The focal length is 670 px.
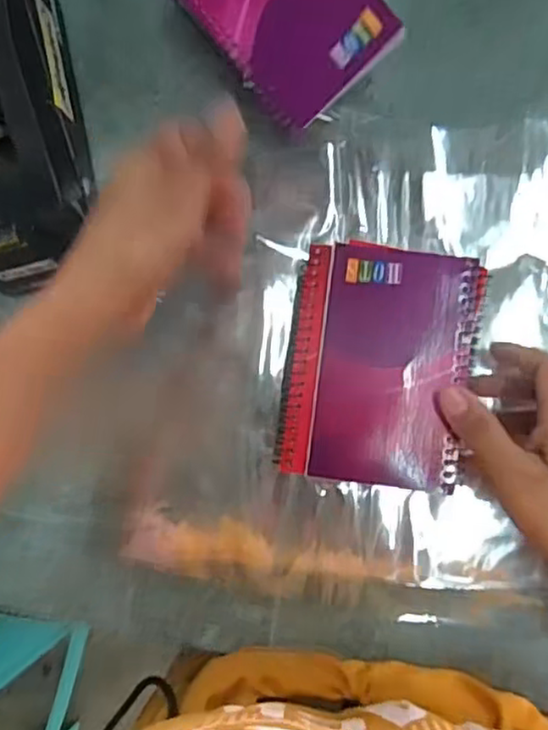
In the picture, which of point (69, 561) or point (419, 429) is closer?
point (419, 429)

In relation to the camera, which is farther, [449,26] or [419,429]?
[449,26]

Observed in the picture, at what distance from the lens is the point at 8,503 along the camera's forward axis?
435mm

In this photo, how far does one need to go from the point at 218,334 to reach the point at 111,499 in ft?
0.423

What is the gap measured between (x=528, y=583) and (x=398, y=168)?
0.265m

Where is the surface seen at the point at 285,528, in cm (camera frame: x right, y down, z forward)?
(0.7, 10.3, 42.6)

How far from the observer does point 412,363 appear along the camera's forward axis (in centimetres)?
37.1

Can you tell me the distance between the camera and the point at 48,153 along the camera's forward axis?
1.293 feet

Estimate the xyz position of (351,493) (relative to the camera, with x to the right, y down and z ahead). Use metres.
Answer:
(0.050, 0.082, 0.431)

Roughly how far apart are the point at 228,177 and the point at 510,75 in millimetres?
204

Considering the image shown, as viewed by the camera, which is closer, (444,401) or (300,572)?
(444,401)

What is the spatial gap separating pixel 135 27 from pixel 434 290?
286mm

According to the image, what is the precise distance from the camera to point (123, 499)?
441 millimetres

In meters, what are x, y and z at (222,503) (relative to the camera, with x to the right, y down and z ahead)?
(-0.033, 0.089, 0.433)

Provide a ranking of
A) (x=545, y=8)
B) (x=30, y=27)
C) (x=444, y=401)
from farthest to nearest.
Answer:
(x=545, y=8) → (x=30, y=27) → (x=444, y=401)

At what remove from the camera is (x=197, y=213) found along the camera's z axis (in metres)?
0.300

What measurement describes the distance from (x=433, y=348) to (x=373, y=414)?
49 mm

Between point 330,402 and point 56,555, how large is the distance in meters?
0.212

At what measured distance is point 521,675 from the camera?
0.401 m

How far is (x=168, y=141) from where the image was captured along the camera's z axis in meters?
0.318

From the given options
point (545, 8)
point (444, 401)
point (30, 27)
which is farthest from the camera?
point (545, 8)

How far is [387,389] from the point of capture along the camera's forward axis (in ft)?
1.222

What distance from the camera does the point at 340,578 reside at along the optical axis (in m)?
0.424
